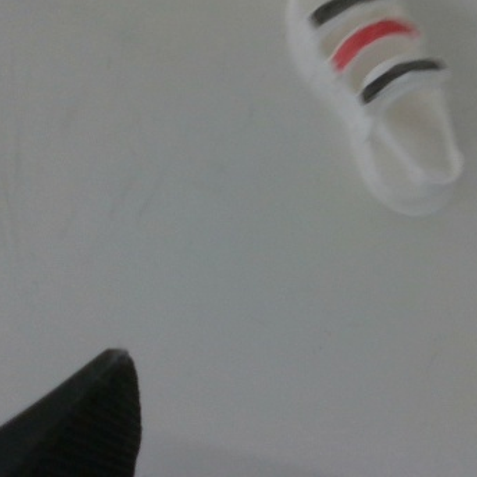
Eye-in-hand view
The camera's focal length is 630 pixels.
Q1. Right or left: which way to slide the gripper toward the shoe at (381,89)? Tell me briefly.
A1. Aligning the TCP with the shoe at (381,89) requires a shift to the right.

